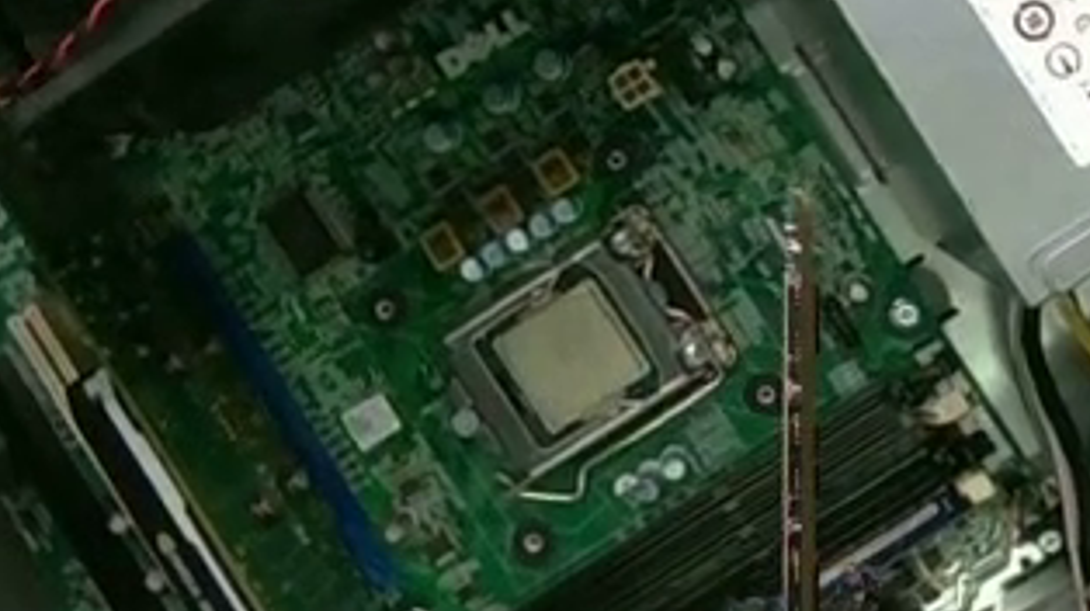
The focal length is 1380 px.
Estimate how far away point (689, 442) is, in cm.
37.1
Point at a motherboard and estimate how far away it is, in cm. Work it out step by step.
Location: (366, 387)
Opposite edges: (43, 555), (853, 183)
Span in pixels = √((853 − 43)² + (555 − 183)²) = 891 px
Real span ≈ 24.4 cm
Distance from the camera = focal length × real span ÷ span in pixels = 1380 × 24.4 ÷ 891 = 37.8 cm
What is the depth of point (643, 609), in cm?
36.6
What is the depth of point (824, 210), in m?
0.371
